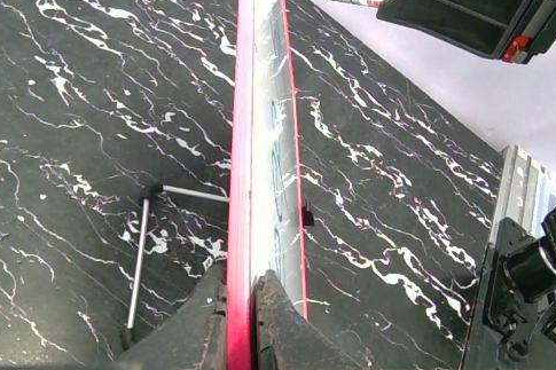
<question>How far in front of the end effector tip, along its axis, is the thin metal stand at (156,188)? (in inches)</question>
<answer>9.0 in.</answer>
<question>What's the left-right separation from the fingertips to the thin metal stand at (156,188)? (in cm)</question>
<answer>8.3 cm to the left.</answer>
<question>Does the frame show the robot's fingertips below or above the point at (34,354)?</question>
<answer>Above.</answer>
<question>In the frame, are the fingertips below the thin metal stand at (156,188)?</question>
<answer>Yes.</answer>
